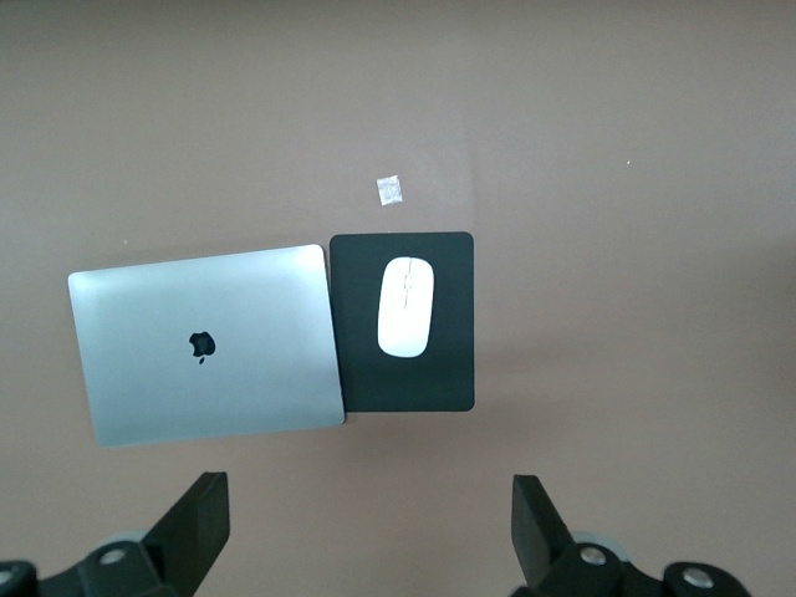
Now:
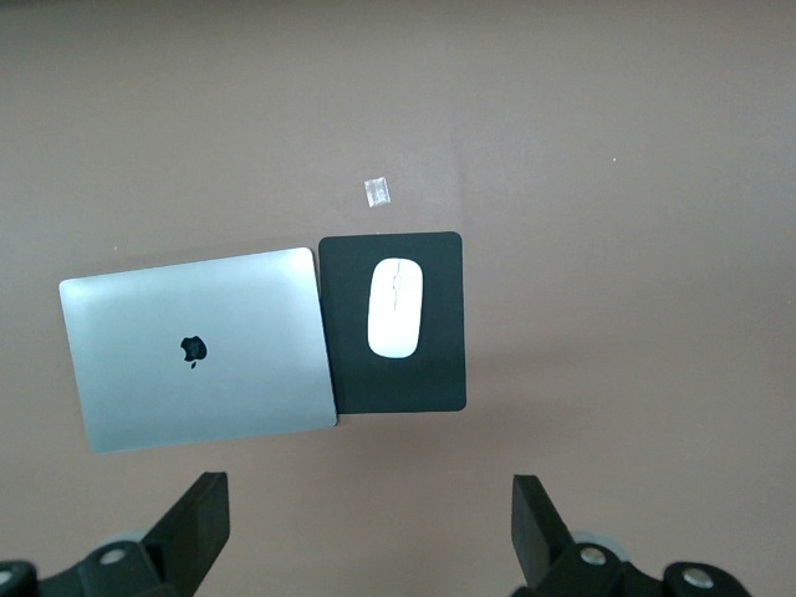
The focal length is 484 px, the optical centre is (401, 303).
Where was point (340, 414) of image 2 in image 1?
[348, 413]
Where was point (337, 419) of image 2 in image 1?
[345, 417]
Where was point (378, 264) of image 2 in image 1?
[389, 262]
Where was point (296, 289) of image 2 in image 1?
[306, 286]
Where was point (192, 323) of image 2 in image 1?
[201, 319]
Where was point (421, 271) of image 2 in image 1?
[432, 271]
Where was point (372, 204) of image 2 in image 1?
[384, 203]
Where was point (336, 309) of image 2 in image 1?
[346, 307]
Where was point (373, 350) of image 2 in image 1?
[383, 348]
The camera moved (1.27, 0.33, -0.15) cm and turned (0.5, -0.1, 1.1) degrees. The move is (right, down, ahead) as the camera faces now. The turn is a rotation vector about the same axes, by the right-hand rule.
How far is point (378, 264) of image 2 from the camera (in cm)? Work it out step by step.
In image 1: (389, 262)
Lens distortion: small
With the camera's turn undone = (389, 262) rotated by (-0.5, 0.1, -1.1) degrees = (389, 266)
Shift in x = 389 - 378 = 11 px
Pixels from centre = 389 - 401 = -12 px
Depth = (focal length * move right - pixels from centre * move ahead) / shift = (484 * 1.27 - (-12) * (-0.15)) / 11 = (614.68 - 1.8) / 11 = 612.88 / 11 = 55.7 cm
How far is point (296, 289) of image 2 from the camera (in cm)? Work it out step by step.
In image 1: (306, 286)
Lens distortion: small
With the camera's turn undone = (306, 286) rotated by (-0.5, 0.1, -1.1) degrees = (307, 292)
Shift in x = 307 - 296 = 11 px
Pixels from centre = 307 - 401 = -94 px
Depth = (focal length * move right - pixels from centre * move ahead) / shift = (484 * 1.27 - (-94) * (-0.15)) / 11 = (614.68 - 14.1) / 11 = 600.58 / 11 = 54.6 cm
